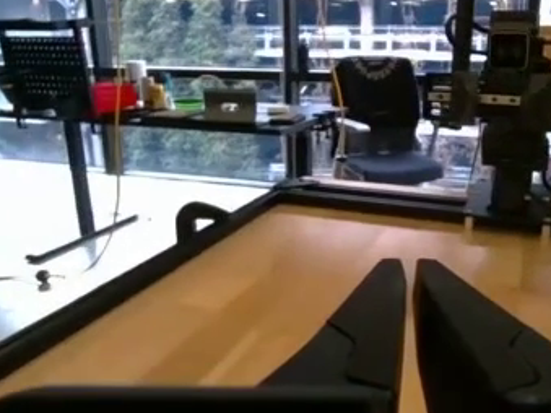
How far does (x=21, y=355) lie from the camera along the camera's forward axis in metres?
0.47

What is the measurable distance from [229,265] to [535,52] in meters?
0.43

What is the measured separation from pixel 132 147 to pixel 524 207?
374.4 cm

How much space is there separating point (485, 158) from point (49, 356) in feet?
1.86

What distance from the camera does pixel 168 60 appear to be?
13.003 feet

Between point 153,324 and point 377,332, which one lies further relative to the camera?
point 153,324

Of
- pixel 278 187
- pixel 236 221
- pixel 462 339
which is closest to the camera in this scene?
pixel 462 339

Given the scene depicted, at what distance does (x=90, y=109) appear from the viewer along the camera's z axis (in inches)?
98.34

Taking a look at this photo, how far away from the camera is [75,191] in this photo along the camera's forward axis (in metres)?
3.07

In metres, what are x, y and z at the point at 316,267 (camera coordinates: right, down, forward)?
(0.050, 0.072, 0.625)

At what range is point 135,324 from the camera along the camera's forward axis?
52.4 cm

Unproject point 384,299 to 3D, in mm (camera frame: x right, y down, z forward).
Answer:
(17, 15, 82)

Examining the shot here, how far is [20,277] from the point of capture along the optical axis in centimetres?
271.8

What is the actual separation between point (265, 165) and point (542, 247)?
10.361 feet

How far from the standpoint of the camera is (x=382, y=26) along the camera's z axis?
333.3 cm

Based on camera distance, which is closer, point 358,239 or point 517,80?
point 517,80

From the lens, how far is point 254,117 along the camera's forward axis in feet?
6.99

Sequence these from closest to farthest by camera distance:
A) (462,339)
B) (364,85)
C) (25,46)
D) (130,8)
(462,339) → (25,46) → (364,85) → (130,8)

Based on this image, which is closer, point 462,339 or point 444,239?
point 462,339

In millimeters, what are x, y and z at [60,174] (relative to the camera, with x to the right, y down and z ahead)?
(-1647, -251, 4422)

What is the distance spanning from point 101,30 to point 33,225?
1.61 meters

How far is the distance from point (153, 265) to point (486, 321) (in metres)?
0.57

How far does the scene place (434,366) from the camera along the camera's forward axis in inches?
3.25
